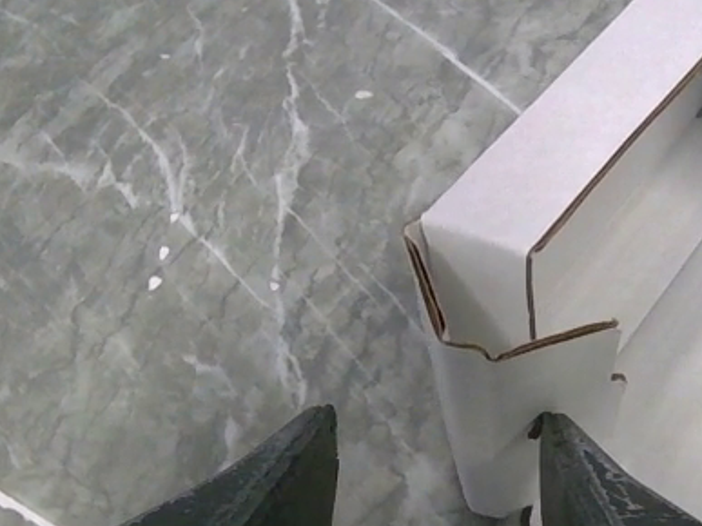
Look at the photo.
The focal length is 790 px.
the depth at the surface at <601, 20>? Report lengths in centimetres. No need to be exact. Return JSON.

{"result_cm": 28}

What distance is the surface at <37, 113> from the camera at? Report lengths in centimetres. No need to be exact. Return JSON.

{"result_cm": 29}

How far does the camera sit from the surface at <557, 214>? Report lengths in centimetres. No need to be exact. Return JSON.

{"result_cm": 13}

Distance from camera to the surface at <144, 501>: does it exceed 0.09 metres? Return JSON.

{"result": true}

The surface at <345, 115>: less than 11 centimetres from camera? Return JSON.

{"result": false}

